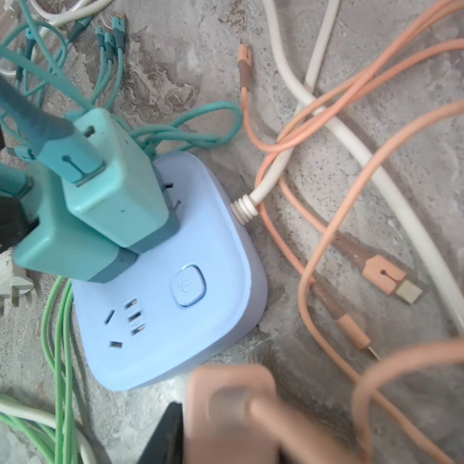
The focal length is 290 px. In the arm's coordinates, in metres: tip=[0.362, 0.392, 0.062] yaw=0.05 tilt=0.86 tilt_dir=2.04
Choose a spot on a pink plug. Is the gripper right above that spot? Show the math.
Pink plug: at (228, 401)
Going straight down, the gripper lands at: (216, 416)
Gap right in the picture ≈ 0.009 m
Gap up in the picture ≈ 0.007 m
Picture right, in the arm's axes = (cos(yaw), sin(yaw)) = (cos(0.05), sin(0.05)) = (0.999, 0.050)
Picture up, in the arm's axes = (-sin(yaw), cos(yaw)) = (-0.050, 0.999)
Move = gap right * picture right + gap up * picture up = 0.009 * (0.999, 0.050) + 0.007 * (-0.050, 0.999) = (0.009, 0.007) m
New position = tip + move = (0.362, 0.392) + (0.009, 0.007) = (0.371, 0.399) m
Distance to move = sqrt(0.009^2 + 0.007^2) = 0.011 m
Lined up (within 0.02 m)? 0.011 < 0.02, so yes
